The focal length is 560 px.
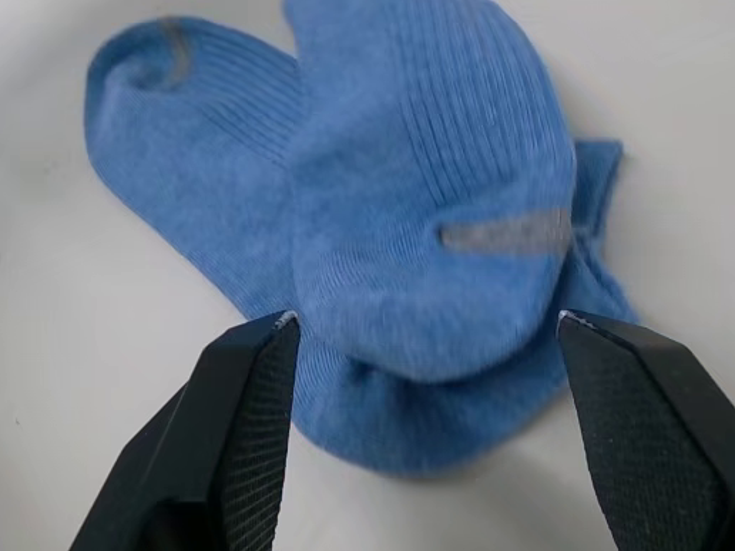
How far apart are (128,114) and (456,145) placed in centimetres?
14.3

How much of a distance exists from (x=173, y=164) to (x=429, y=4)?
0.335ft

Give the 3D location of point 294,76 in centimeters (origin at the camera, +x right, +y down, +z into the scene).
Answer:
(-2.5, -6.8, 19.0)

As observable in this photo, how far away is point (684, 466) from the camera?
6.2 cm

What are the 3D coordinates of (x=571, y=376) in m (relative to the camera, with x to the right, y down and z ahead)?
(0.038, 0.019, 0.102)

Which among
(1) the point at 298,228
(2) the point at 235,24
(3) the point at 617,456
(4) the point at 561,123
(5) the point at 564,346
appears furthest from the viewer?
(2) the point at 235,24

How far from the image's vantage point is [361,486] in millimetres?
128

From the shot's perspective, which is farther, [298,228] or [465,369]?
[298,228]

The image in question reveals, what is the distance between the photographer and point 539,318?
11.3cm

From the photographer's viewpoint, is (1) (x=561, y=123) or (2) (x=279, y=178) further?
(2) (x=279, y=178)

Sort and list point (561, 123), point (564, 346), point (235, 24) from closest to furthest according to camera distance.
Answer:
point (564, 346) → point (561, 123) → point (235, 24)

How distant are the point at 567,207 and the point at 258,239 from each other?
8.9cm

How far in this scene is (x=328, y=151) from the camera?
152 millimetres

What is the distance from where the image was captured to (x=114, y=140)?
21.6 cm

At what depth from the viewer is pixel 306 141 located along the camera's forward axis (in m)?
0.161

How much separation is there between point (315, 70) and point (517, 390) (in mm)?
118

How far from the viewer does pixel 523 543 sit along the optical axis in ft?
0.367

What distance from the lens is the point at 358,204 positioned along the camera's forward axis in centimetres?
14.7

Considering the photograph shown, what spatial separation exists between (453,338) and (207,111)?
0.132 meters

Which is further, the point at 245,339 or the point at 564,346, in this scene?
the point at 564,346

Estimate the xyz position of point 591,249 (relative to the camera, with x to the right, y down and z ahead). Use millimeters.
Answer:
(50, -6, 122)

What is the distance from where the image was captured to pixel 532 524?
112mm

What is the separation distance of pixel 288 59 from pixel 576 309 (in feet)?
0.443
